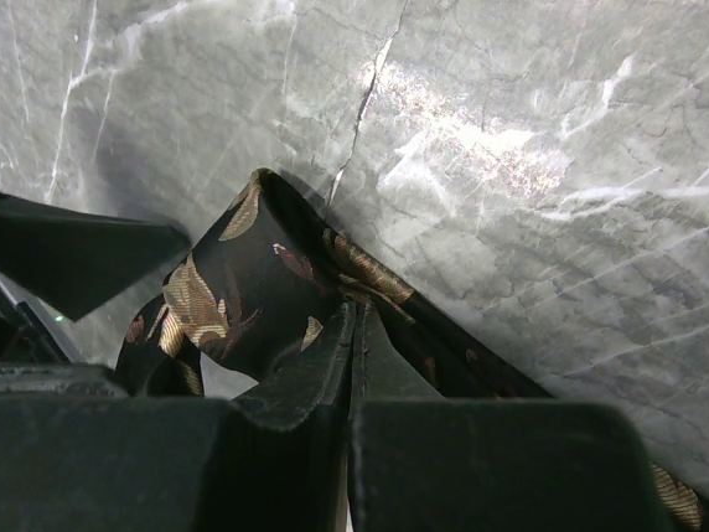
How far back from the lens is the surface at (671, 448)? Estimated at 0.113 meters.
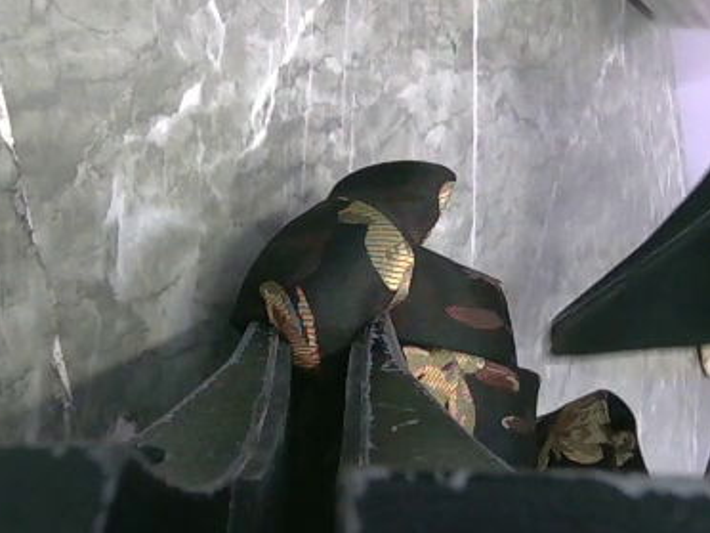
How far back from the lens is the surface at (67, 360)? Estimated at 0.124 meters.
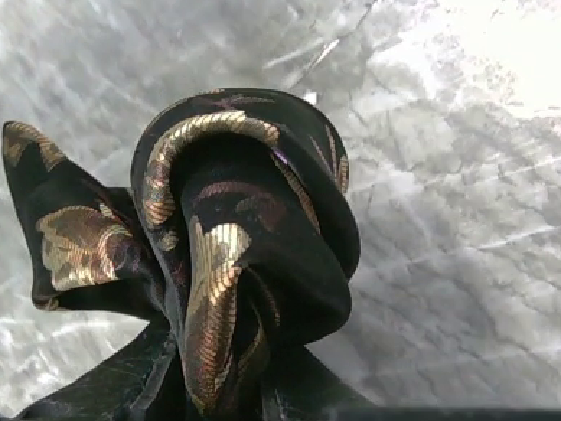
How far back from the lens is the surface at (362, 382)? Estimated at 0.198 meters.
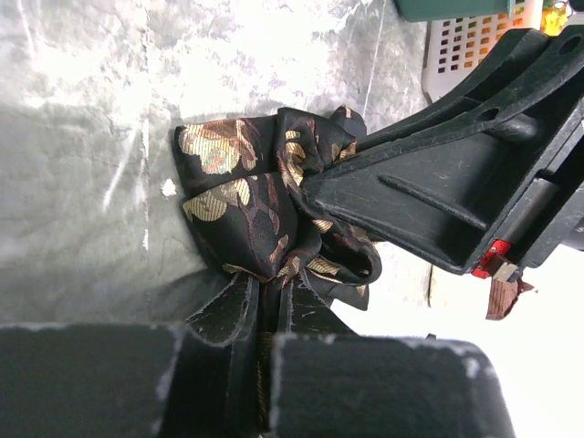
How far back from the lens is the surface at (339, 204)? Estimated at 0.154 meters.
